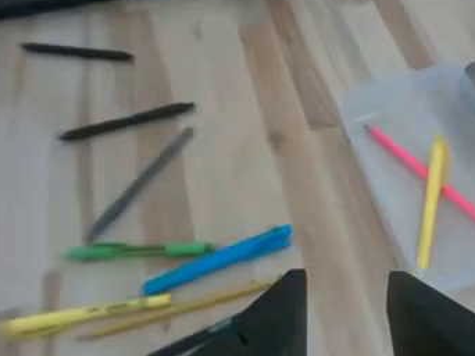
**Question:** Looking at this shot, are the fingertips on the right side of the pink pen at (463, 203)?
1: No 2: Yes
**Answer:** 1

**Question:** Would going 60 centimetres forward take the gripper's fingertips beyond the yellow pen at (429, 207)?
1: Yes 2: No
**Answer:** 1

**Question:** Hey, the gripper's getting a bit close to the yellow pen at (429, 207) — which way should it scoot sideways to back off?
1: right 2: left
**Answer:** 2

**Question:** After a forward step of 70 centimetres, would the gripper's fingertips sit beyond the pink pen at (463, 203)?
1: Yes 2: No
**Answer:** 1

